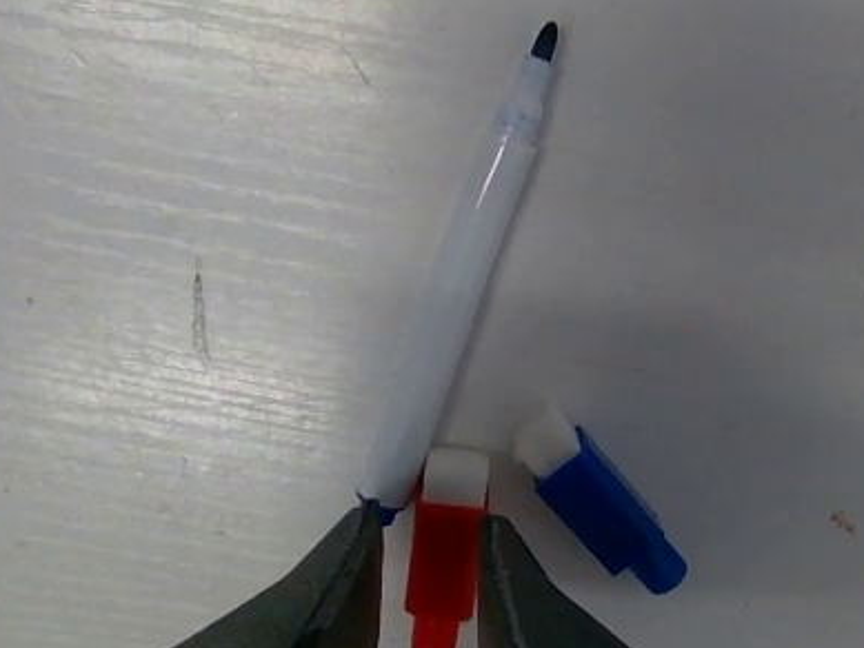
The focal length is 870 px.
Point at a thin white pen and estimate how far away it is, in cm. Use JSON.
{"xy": [440, 327], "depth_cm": 15.2}
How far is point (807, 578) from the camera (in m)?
0.170
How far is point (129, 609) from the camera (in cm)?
17.4
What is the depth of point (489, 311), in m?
0.152
